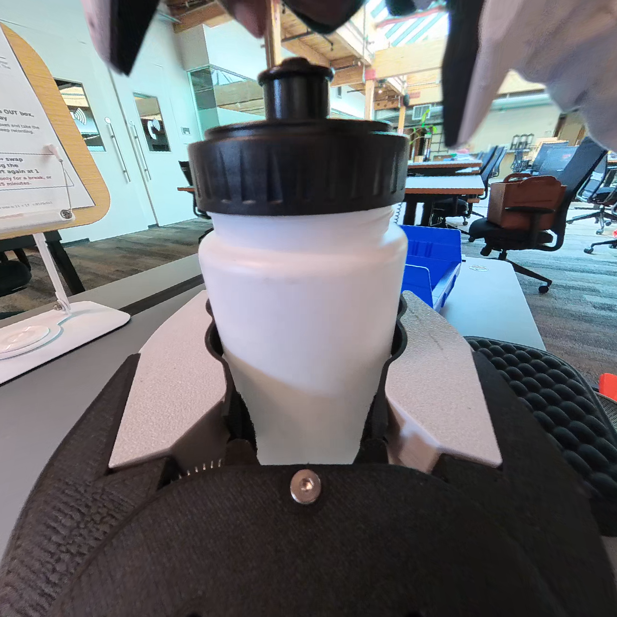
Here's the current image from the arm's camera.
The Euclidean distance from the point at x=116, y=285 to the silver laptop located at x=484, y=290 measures 28.5in.
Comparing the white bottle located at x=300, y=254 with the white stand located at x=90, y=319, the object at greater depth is the white stand.
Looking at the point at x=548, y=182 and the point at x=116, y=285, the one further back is the point at x=548, y=182.
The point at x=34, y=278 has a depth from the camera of 103.0in.
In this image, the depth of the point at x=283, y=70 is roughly 2.5in.
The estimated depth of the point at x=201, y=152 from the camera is 2.4in.
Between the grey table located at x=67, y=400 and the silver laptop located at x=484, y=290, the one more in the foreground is the grey table.
